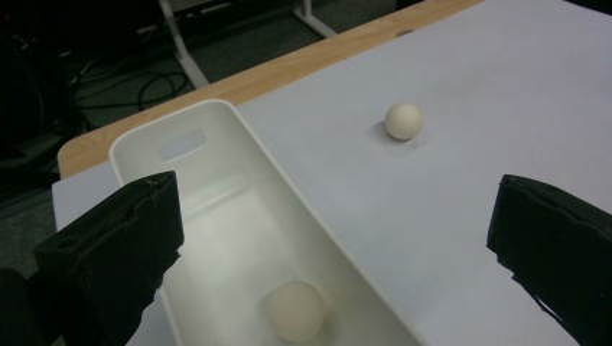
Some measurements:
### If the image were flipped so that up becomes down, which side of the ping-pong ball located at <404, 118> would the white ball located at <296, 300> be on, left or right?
Left.

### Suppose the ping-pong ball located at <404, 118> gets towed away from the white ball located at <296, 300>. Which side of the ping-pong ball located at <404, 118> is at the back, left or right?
Left.

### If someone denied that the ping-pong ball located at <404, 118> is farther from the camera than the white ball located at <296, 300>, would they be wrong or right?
Wrong.

